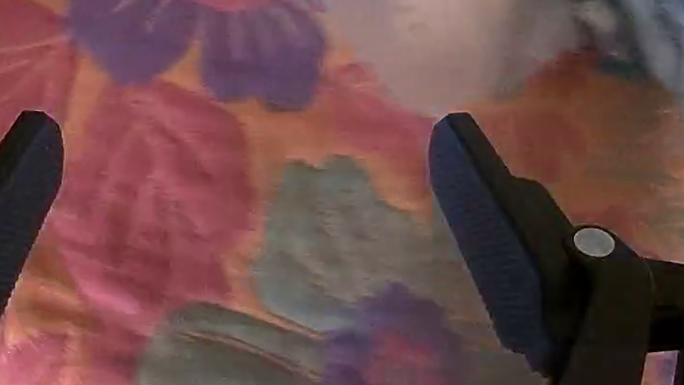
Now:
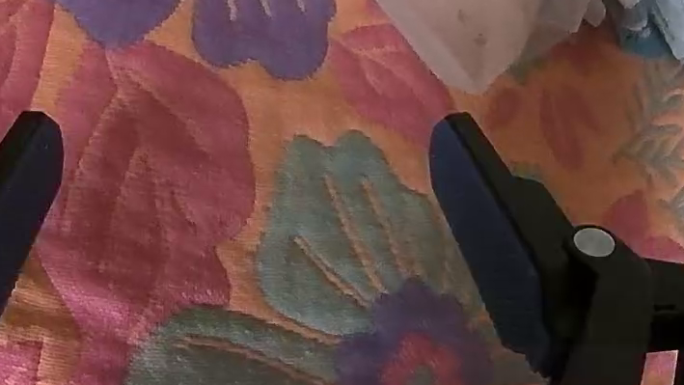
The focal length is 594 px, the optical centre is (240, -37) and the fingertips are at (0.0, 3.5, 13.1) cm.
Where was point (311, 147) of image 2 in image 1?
[303, 169]
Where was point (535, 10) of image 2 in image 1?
[512, 42]
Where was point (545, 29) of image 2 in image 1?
[523, 59]
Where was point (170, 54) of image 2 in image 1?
[180, 90]
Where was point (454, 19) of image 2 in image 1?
[434, 54]
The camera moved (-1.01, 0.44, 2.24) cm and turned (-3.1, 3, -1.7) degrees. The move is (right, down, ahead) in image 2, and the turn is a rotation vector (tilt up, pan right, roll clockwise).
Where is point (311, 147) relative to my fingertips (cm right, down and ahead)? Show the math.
Same point in image 1: (303, 169)
Lens distortion: small
Without the rotation = (303, 169) rotated by (3.1, -3, 1.7) degrees = (265, 134)
Disparity in x = 265 - 311 = -46 px
Pixels from centre = 265 - 240 = 25 px
Depth = (focal length × move right - pixels from centre × move ahead) / disparity = (594 × (-1.01) - 25 × 2.24) / (-46) = (-599.94 - 56) / (-46) = -655.94 / (-46) = 14.3 cm
Right of the camera ≈ 1.8 cm
Down from the camera ≈ 4.6 cm
From the fingertips = (right, down, depth) - fingertips = (1.8, 4.6, 14.3) - (0.0, 3.5, 13.1) = (1.8, 1.1, 1.2) cm
Between the fingers? maybe
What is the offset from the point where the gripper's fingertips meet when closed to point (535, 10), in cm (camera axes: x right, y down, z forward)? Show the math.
Same point in image 1: (512, 42)
Lens distortion: too large to triangulate
Estimated depth ≈ 15.7 cm
Right of the camera ≈ 8.6 cm
Down from the camera ≈ 1.4 cm
From the fingertips = (right, down, depth) - fingertips = (8.6, 1.4, 15.7) - (0.0, 3.5, 13.1) = (8.6, -2.1, 2.6) cm
Between the fingers? no
